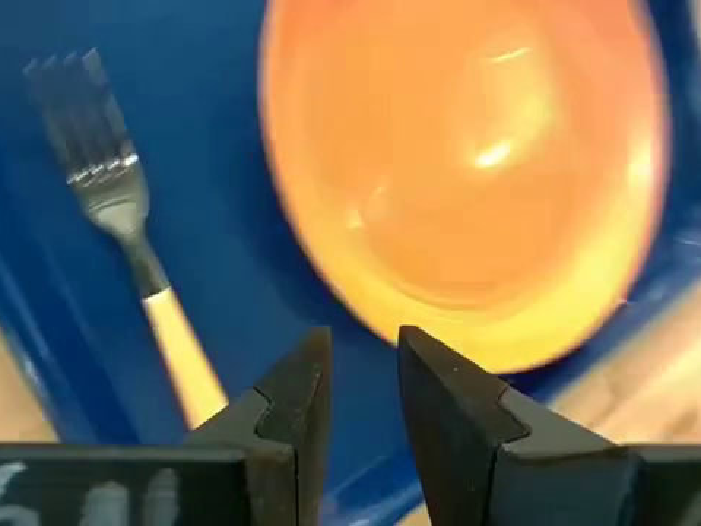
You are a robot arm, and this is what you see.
> Need the farther of the spot at [606, 81] and the fork @ [135, 249] from the camera.
The spot at [606, 81]
> What's the difference between how far the spot at [373, 396] is and how far the spot at [222, 427] is from the camera?
183 millimetres
> distance from camera to the spot at [22, 24]?
171 millimetres
> Which one is more in the foreground, the spot at [213, 279] or the spot at [662, 234]?
The spot at [213, 279]
> What distance is the spot at [260, 211] from the camera at?
216 millimetres
